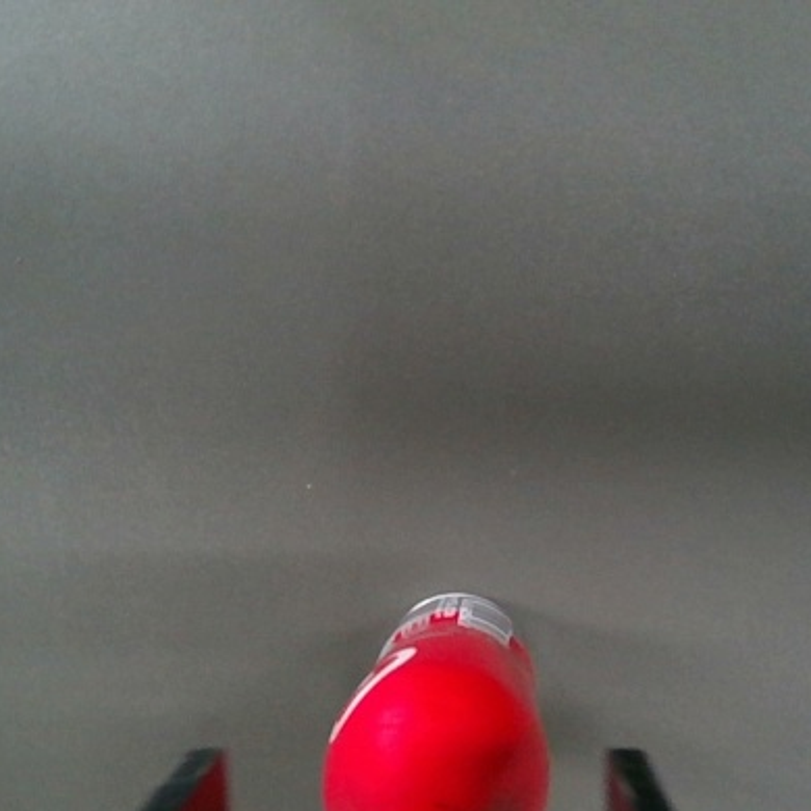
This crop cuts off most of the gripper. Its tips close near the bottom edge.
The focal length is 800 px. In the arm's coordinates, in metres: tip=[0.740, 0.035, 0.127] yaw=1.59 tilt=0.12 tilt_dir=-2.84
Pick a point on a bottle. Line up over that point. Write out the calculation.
Bottle: at (435, 778)
Where the gripper would land: (406, 775)
Error right in the image ≈ 0.006 m
Error up in the image ≈ 0.002 m
Image right, in the arm's axes = (cos(yaw), sin(yaw)) = (cos(1.59), sin(1.59)) = (-0.019, 1.000)
Image up, in the arm's axes = (-sin(yaw), cos(yaw)) = (-1.000, -0.019)
Move = error right × image right + error up × image up = 0.006 × (-0.019, 1.000) + 0.002 × (-1.000, -0.019) = (-0.002, 0.006) m
Target = tip + move = (0.740, 0.035) + (-0.002, 0.006) = (0.738, 0.041) m
Length of the move = √((-0.002)² + 0.006²) = 0.006 m
Lined up before the move (within 0.02 m)? 0.006 < 0.02, so yes
